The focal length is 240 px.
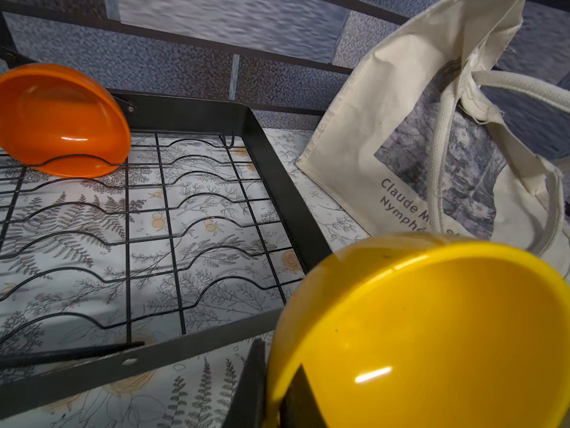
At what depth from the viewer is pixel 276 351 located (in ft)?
0.231

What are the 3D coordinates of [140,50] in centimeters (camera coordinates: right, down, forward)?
(-20.6, -21.7, 32.6)

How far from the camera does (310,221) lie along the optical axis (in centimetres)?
23.2

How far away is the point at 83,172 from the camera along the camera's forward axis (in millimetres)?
249

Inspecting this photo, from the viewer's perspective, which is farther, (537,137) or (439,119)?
(537,137)

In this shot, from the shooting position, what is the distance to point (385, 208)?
0.320m

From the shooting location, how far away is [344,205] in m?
0.365

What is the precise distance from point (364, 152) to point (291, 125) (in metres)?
0.235

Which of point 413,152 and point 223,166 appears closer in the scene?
point 413,152

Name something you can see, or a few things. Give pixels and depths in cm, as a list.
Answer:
- yellow bowl [442, 334]: 11.5 cm
- tote bag [385, 129]: 30.7 cm

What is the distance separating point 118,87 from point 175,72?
8.6cm

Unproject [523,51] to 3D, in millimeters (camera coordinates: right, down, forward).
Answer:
(376, -242, 405)

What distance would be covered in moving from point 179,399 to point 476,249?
0.675 feet

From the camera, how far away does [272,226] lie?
0.998ft

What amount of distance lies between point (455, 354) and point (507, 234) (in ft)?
0.843

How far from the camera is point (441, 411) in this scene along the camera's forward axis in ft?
0.368

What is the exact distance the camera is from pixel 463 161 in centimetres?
31.5

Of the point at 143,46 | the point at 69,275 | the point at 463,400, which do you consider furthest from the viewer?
the point at 143,46
